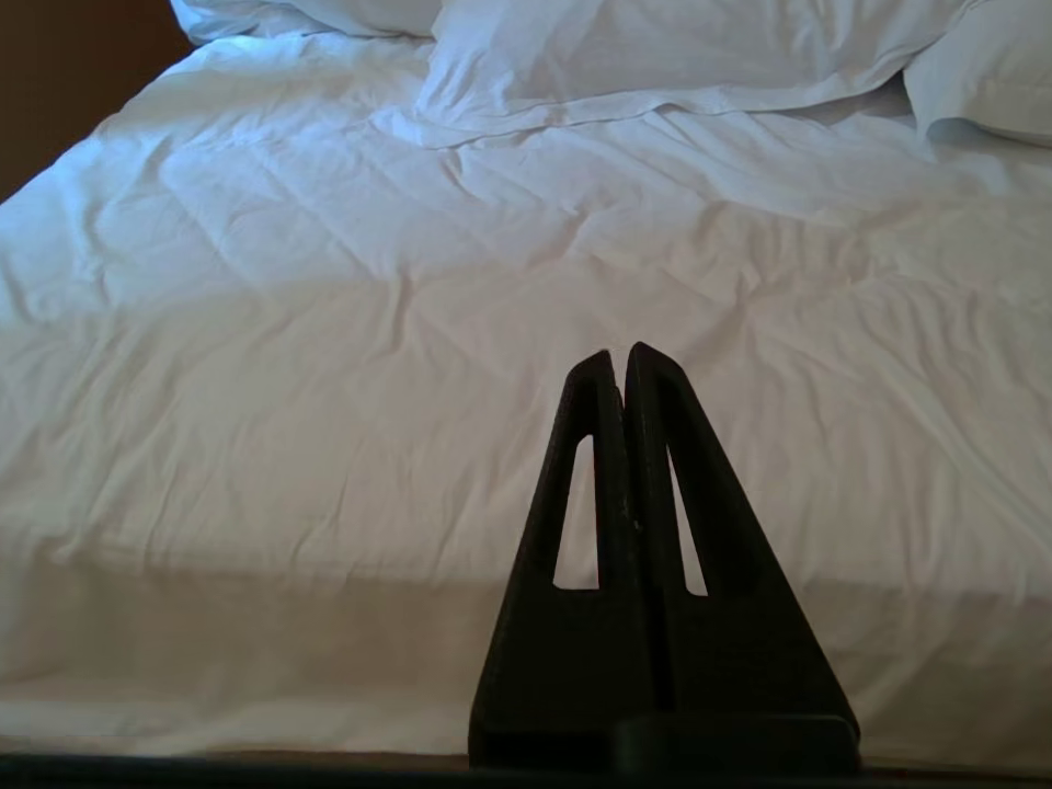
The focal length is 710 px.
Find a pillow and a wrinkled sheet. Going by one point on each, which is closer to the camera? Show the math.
Pillow: pixel (539, 61), depth: about 91.9 cm
Wrinkled sheet: pixel (208, 379), depth: about 59.1 cm
Compare the depths: 59.1 < 91.9
Closer to the camera: wrinkled sheet
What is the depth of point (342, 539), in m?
0.50
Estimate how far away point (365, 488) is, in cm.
52.0
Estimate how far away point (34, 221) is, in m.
0.77
